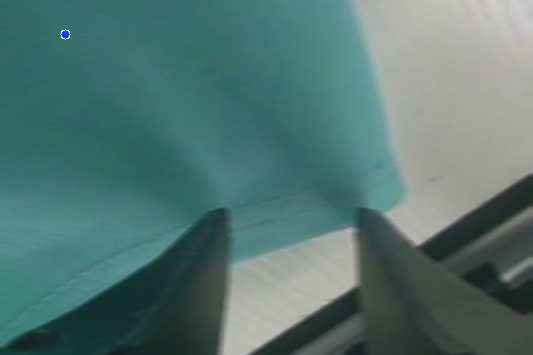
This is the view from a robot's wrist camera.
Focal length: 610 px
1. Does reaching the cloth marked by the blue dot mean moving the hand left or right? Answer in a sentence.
The cloth marked by the blue dot lies to the gripper's left.
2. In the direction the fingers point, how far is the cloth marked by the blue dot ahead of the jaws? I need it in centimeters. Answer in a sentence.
Counting only the direction the gripper points, the cloth marked by the blue dot is ahead of the jaw tips by 0.9 centimetres.
